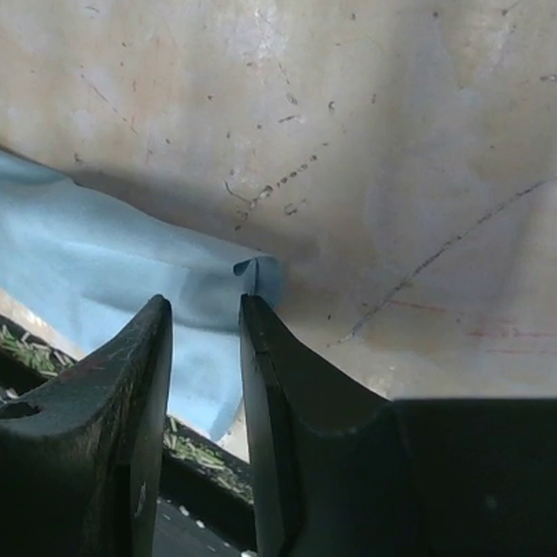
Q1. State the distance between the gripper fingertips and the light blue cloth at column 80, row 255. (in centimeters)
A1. ~5.1 centimeters

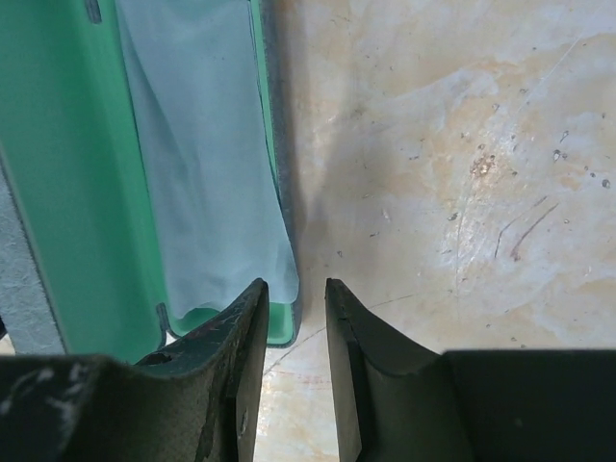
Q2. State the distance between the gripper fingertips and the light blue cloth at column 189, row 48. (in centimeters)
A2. ~10.1 centimeters

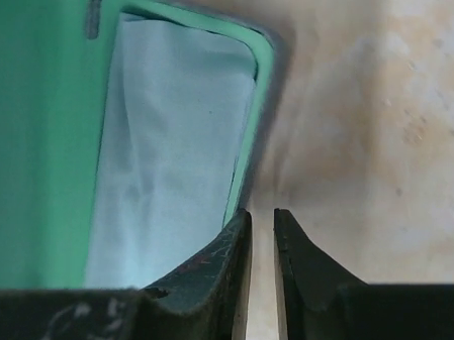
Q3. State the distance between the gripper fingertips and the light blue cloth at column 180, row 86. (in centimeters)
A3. ~5.8 centimeters

